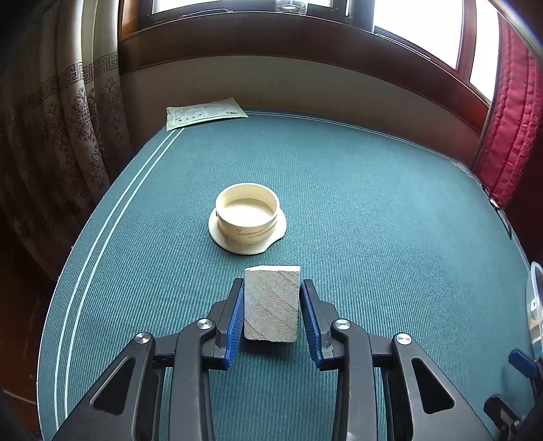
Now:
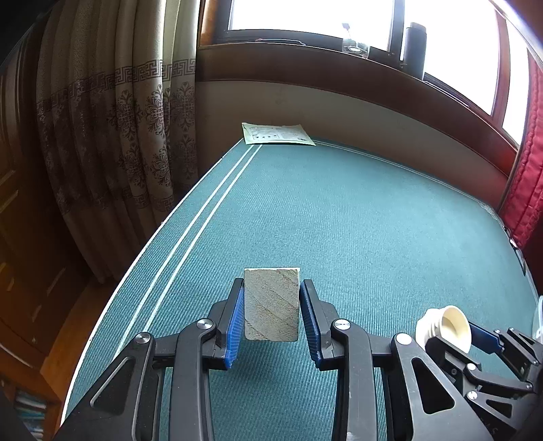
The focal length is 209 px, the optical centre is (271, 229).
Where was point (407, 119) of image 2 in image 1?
[358, 75]
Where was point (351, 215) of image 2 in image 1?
[282, 198]
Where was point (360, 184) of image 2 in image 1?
[299, 154]
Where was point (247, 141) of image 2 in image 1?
[168, 128]
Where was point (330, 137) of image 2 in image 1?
[269, 105]
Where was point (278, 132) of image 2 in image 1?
[205, 110]
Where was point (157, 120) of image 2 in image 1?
[84, 126]
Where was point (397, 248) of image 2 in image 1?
[348, 233]
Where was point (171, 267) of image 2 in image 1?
[78, 302]
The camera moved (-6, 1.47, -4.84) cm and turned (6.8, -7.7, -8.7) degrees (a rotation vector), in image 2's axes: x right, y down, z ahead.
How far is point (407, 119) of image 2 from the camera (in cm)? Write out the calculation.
Match in image 1: (358, 75)
Lens distortion: too large to triangulate
Depth by eye ≈ 40.1 cm
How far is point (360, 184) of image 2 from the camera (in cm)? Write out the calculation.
Match in image 1: (299, 154)
Lens distortion: too large to triangulate
Depth by eye ≈ 31.4 cm
